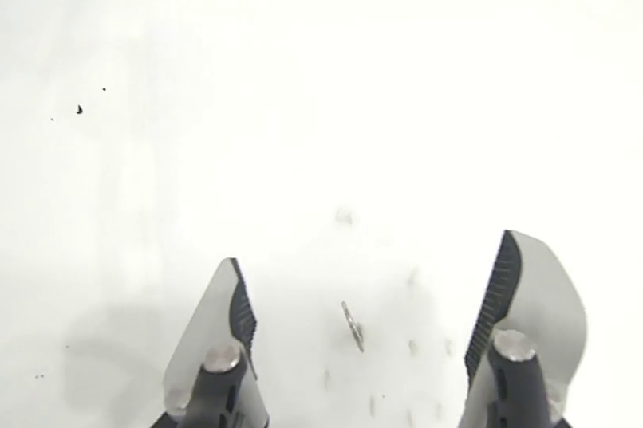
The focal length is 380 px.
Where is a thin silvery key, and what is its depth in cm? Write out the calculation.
Position in the image: (352, 326)
Opposite edges: (344, 301), (364, 348)
Size in pixels = √((364 − 344)² + (348 − 301)²) = 51 px
Actual size ≈ 2.1 cm
Depth = focal length × actual size / size in pixels = 380 × 2.1 / 51 = 15.6 cm
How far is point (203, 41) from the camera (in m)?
0.165
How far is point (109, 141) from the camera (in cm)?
15.1
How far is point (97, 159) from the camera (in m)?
0.149
